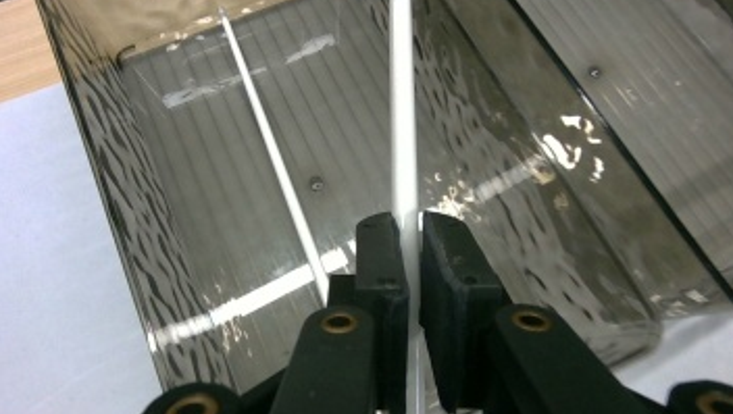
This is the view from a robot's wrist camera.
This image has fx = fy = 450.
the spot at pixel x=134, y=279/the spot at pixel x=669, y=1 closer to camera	the spot at pixel x=134, y=279
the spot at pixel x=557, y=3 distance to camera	29 cm
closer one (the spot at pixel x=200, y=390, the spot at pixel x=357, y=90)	the spot at pixel x=200, y=390
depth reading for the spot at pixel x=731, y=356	22 cm
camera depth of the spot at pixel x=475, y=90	21 cm
